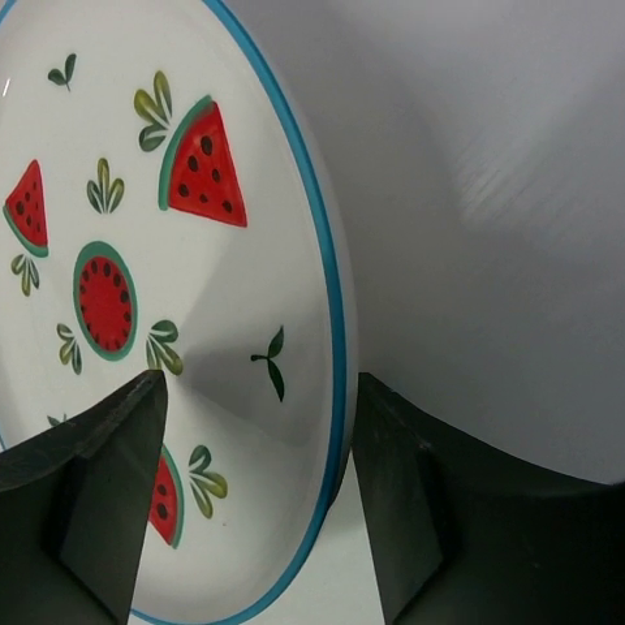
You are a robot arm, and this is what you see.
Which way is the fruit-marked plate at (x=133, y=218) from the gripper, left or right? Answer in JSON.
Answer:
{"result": "left"}
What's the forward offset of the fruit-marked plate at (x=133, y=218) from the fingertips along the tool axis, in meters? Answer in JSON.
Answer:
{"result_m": 0.046}
